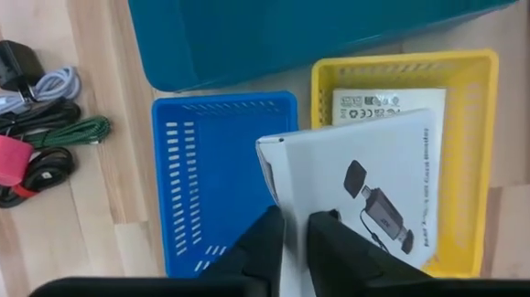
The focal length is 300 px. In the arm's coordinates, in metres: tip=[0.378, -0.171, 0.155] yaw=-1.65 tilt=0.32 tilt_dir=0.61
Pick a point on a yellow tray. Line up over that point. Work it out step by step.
Yellow tray: pixel (480, 156)
Where the gripper would land: (316, 167)
Error right in the image ≈ 0.109 m
Error up in the image ≈ 0.016 m
Image right, in the arm's axes = (cos(yaw), sin(yaw)) = (cos(-1.65), sin(-1.65)) = (-0.079, -0.997)
Image up, in the arm's axes = (-sin(yaw), cos(yaw)) = (0.997, -0.079)
Move = error right * image right + error up * image up = 0.109 * (-0.079, -0.997) + 0.016 * (0.997, -0.079) = (0.007, -0.110) m
Target = tip + move = (0.378, -0.171) + (0.007, -0.110) = (0.385, -0.281) m
Length of the move = sqrt(0.007^2 + (-0.110)^2) = 0.110 m
Already lined up (within 0.02 m)? 0.110 >= 0.02, so no
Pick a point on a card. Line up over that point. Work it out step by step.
Card: pixel (388, 103)
Where the gripper would land: (316, 167)
Error right in the image ≈ 0.055 m
Error up in the image ≈ 0.055 m
Image right, in the arm's axes = (cos(yaw), sin(yaw)) = (cos(-1.65), sin(-1.65)) = (-0.079, -0.997)
Image up, in the arm's axes = (-sin(yaw), cos(yaw)) = (0.997, -0.079)
Move = error right * image right + error up * image up = 0.055 * (-0.079, -0.997) + 0.055 * (0.997, -0.079) = (0.050, -0.059) m
Target = tip + move = (0.378, -0.171) + (0.050, -0.059) = (0.428, -0.230) m
Length of the move = sqrt(0.050^2 + (-0.059)^2) = 0.077 m
Already lined up (within 0.02 m)? 0.077 >= 0.02, so no
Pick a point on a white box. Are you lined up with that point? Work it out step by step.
White box: pixel (365, 186)
Where the gripper would land: (316, 167)
Error right in the image ≈ 0.028 m
Error up in the image ≈ 0.007 m, after correcting for the viewing angle (in raw pixels, the point is below the landing spot)
Image right, in the arm's axes = (cos(yaw), sin(yaw)) = (cos(-1.65), sin(-1.65)) = (-0.079, -0.997)
Image up, in the arm's axes = (-sin(yaw), cos(yaw)) = (0.997, -0.079)
Move = error right * image right + error up * image up = 0.028 * (-0.079, -0.997) + 0.007 * (0.997, -0.079) = (0.005, -0.028) m
Target = tip + move = (0.378, -0.171) + (0.005, -0.028) = (0.383, -0.199) m
Length of the move = sqrt(0.005^2 + (-0.028)^2) = 0.028 m
Lined up (within 0.02 m)? 0.028 >= 0.02, so no
